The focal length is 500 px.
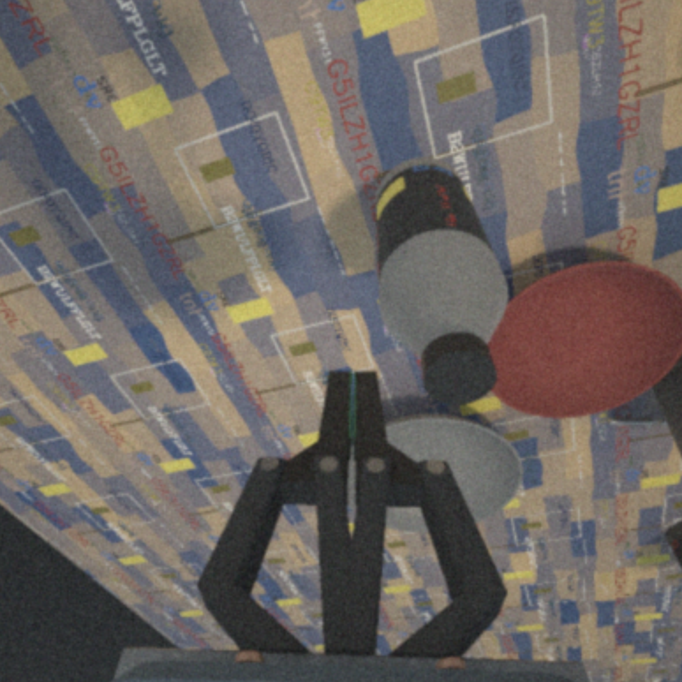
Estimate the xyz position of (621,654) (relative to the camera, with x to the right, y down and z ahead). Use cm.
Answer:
(45.2, 50.6, 80.1)

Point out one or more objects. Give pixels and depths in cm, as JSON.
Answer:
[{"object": "bottle", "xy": [437, 279], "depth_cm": 22.6}, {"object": "bowl", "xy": [589, 339], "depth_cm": 41.6}]

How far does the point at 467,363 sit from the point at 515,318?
22.1cm

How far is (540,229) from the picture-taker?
363 mm

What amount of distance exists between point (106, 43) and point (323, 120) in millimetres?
136

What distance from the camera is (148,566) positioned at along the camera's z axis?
2.246 feet

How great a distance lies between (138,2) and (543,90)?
24.4 cm

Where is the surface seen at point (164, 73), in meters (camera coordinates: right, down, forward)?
(-0.108, -0.165, 0.309)

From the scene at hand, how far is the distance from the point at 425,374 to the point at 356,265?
19.5cm

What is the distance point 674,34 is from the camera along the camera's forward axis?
0.946ft

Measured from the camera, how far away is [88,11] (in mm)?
291

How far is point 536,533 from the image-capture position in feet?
1.966

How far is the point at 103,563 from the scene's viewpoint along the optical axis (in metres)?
0.683

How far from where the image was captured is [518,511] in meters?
0.574

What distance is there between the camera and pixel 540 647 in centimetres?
79.7
